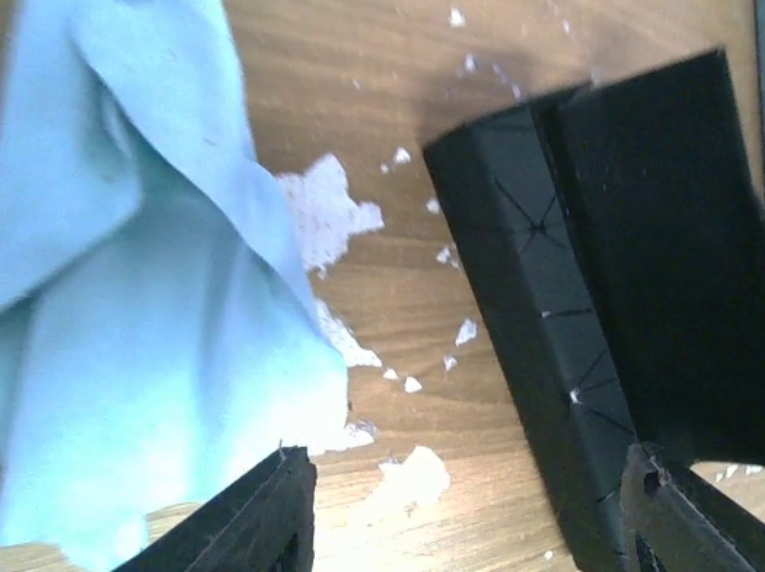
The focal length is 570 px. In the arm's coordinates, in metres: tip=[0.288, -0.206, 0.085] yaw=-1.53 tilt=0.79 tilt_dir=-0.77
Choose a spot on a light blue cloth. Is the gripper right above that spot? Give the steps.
Light blue cloth: at (166, 352)
Going straight down, the gripper lands at: (309, 420)
Offset right in the image: about -0.036 m
Offset up in the image: about 0.020 m
Image right, in the arm's axes = (cos(yaw), sin(yaw)) = (cos(-1.53), sin(-1.53)) = (0.041, -0.999)
Image up, in the arm's axes = (-sin(yaw), cos(yaw)) = (0.999, 0.041)
Move = offset right * image right + offset up * image up = -0.036 * (0.041, -0.999) + 0.020 * (0.999, 0.041) = (0.019, 0.037) m
Goal = tip + move = (0.288, -0.206) + (0.019, 0.037) = (0.307, -0.169) m
Distance to move = sqrt(0.019^2 + 0.037^2) = 0.042 m
Lined up (within 0.02 m)? 0.042 >= 0.02, so no
